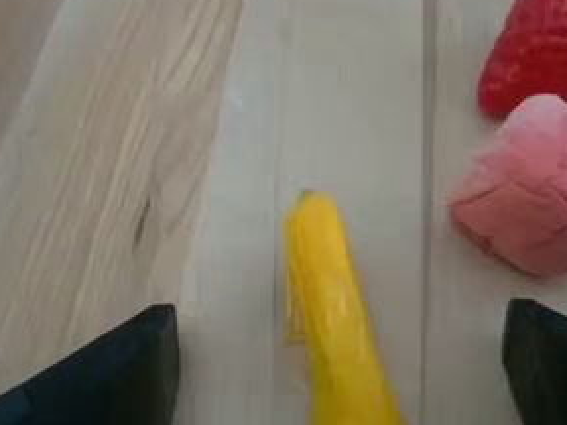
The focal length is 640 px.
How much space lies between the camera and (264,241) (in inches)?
4.82

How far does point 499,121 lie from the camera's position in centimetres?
13.8

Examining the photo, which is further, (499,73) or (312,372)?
(499,73)

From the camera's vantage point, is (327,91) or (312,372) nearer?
(312,372)

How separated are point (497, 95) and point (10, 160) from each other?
0.102 meters

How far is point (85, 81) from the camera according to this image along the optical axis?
0.469ft

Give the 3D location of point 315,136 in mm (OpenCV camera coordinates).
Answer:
(7, -16, 135)

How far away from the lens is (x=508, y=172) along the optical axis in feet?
0.352

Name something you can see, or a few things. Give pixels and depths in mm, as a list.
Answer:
- tabletop [99,156]: 132 mm

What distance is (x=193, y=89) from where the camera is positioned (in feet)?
0.466

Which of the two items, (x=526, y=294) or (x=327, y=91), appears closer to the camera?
(x=526, y=294)

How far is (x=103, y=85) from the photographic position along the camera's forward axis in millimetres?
142

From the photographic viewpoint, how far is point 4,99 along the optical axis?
0.460ft

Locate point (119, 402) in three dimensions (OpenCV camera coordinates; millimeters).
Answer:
(-20, 23, 77)

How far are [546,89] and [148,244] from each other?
0.276 ft

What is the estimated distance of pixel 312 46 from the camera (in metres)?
0.149

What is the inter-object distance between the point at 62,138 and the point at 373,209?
6.7 centimetres
